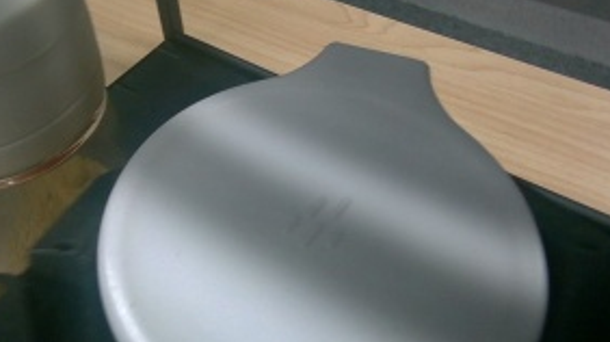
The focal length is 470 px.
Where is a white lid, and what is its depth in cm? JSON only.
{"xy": [321, 265], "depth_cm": 6.7}
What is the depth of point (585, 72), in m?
1.28
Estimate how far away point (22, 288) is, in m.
0.07
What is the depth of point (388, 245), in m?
0.07
